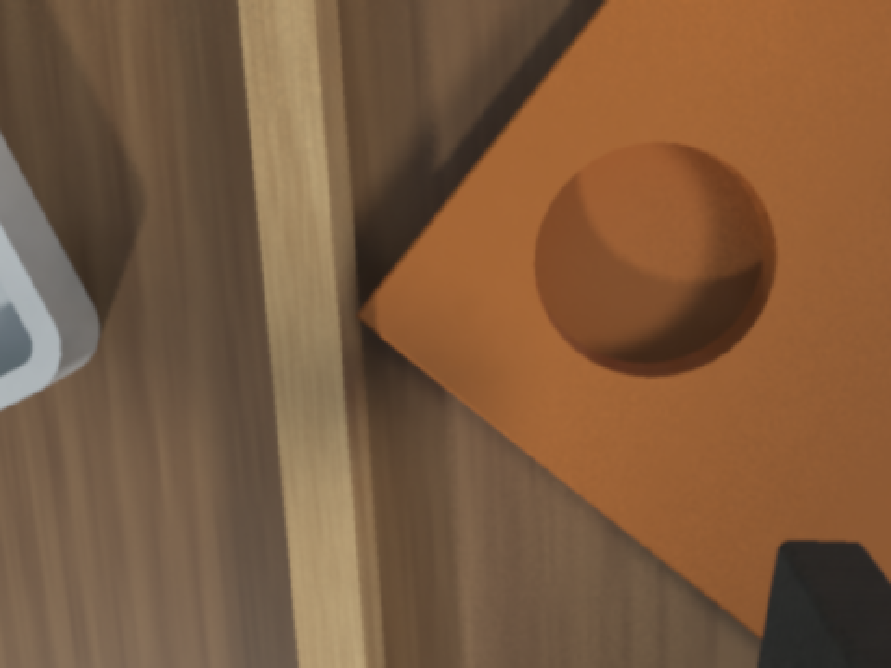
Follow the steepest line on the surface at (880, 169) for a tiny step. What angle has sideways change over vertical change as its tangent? 90 degrees
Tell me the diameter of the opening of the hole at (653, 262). 3.6 cm
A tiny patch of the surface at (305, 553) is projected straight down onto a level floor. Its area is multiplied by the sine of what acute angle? 90 degrees
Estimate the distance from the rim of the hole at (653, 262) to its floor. 0.9 cm
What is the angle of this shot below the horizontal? 77 degrees
